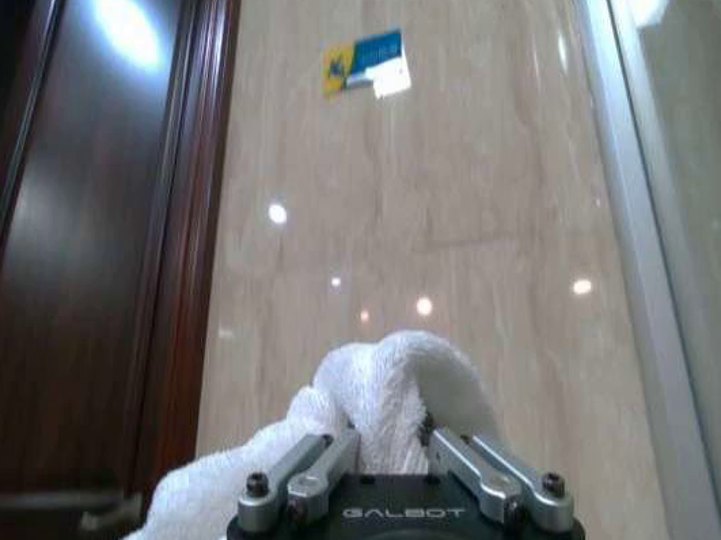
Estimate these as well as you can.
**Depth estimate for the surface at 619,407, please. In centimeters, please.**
55.1 centimeters.

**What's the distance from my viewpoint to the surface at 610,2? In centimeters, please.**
70.6 centimeters.

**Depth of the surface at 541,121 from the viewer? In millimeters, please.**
699 millimeters.

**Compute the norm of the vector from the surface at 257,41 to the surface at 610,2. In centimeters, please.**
69.7 centimeters.

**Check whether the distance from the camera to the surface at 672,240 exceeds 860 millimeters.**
No.

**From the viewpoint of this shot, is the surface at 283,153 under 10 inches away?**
No.

